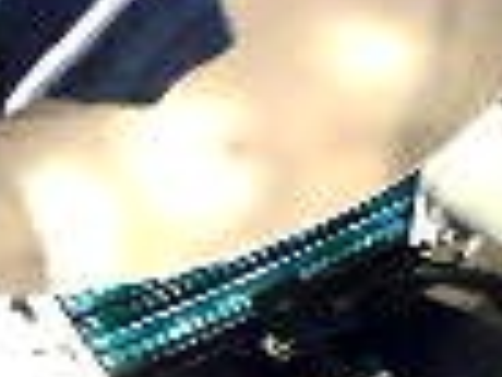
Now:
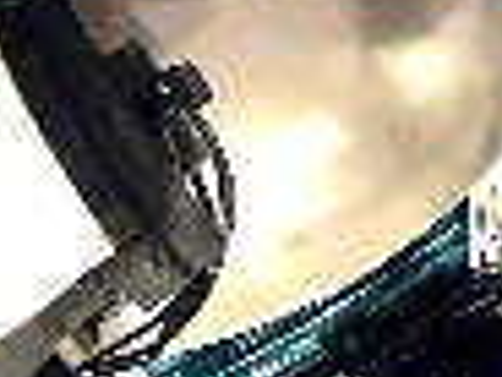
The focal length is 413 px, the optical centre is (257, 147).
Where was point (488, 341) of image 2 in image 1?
[418, 321]
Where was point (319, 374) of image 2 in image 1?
[244, 334]
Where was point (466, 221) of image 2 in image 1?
[413, 197]
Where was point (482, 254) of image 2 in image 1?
[423, 235]
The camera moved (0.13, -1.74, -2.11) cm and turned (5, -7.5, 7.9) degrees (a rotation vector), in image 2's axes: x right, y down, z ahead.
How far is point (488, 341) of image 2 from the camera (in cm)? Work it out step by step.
In image 1: (418, 321)
Lens distortion: too large to triangulate
Depth by eye ≈ 39.1 cm
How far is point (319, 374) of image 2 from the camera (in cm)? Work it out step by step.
In image 1: (244, 334)
Lens distortion: too large to triangulate
Depth by eye ≈ 35.5 cm
